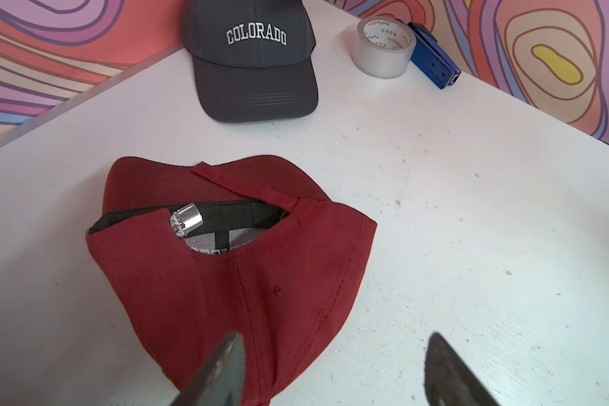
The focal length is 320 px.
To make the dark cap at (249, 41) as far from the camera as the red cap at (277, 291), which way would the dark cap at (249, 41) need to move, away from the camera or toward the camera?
toward the camera
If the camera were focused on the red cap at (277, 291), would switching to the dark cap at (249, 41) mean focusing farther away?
yes
